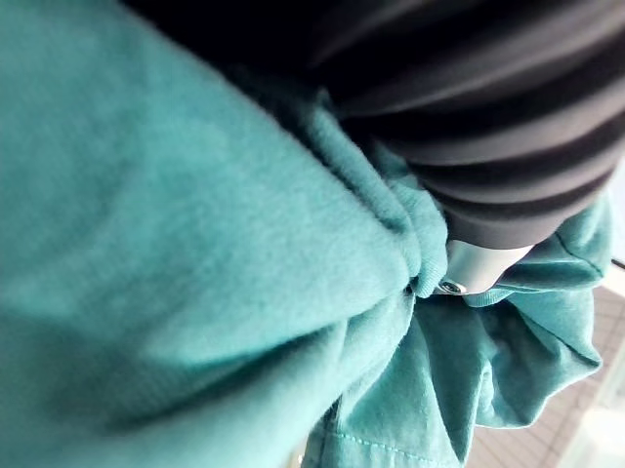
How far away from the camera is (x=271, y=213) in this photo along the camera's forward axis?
0.07m

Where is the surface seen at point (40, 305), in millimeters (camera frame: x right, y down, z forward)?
(-53, 12, 55)

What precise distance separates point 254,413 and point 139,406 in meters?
0.02

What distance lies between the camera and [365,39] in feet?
0.20

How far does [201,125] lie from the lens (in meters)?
0.07

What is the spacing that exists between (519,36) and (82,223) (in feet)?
0.28

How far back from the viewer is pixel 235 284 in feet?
0.21

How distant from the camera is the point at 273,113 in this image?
0.07 meters

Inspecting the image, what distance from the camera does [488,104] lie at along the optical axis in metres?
0.07

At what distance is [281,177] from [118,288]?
4.0 cm

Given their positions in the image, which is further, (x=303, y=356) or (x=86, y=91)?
(x=303, y=356)

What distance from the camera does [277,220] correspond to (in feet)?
0.22

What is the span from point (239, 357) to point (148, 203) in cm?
3.9

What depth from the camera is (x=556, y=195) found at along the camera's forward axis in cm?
8.6

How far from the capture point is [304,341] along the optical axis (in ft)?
0.26

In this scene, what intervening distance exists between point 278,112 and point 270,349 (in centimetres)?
5.8

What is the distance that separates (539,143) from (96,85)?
3.65 inches

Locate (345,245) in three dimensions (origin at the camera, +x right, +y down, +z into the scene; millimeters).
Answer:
(6, 1, 78)

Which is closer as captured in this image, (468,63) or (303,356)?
(468,63)

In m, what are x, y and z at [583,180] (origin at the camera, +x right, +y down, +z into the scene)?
(0.069, -0.017, 0.078)
